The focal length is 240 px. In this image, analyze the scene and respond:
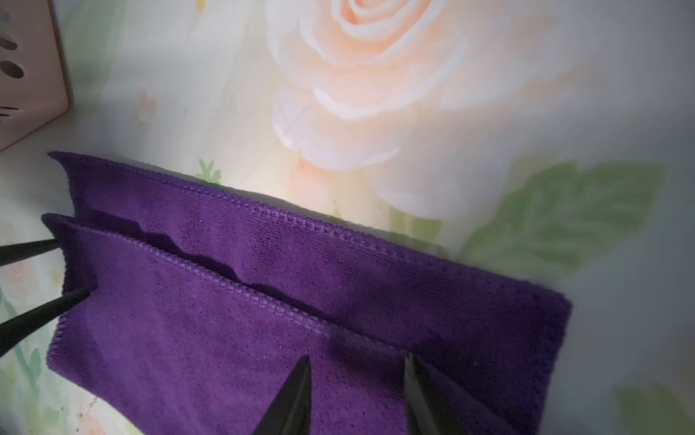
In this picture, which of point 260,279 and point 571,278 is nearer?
point 571,278

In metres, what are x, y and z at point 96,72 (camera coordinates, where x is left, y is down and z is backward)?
(0.159, -0.088, -0.152)

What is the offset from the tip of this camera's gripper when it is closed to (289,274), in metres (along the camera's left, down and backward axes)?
(0.027, -0.030, -0.011)

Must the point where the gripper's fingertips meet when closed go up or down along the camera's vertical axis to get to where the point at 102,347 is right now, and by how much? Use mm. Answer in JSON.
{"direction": "down", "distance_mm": 31}

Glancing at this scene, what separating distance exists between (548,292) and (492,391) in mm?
36

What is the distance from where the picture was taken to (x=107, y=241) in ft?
0.491

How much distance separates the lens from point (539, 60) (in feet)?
0.234

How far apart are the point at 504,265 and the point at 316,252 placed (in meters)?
0.067

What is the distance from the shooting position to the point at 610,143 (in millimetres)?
68

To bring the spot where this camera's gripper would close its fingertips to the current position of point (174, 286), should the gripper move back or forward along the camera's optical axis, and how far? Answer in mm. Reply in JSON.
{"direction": "forward", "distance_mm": 38}

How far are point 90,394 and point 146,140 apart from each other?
21.6 cm

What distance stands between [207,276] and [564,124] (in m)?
0.153

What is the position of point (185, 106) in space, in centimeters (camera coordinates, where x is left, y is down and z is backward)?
(8.6, -5.7, -12.7)

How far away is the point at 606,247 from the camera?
2.77 inches

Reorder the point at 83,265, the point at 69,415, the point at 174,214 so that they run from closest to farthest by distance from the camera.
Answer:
the point at 174,214, the point at 83,265, the point at 69,415

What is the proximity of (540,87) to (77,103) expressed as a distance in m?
0.260

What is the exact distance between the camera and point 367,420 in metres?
0.098

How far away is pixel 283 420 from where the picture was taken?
2.52 inches

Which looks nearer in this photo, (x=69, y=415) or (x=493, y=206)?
(x=493, y=206)

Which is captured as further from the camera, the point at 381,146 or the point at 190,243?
the point at 190,243

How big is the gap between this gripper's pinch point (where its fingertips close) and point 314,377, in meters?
0.021

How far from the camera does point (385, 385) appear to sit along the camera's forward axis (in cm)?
9.4

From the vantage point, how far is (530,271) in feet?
0.257

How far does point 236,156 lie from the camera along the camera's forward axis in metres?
0.118

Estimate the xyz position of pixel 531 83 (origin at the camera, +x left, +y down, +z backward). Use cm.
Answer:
(-5.4, -3.9, -7.3)

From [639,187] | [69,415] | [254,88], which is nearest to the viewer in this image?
[639,187]
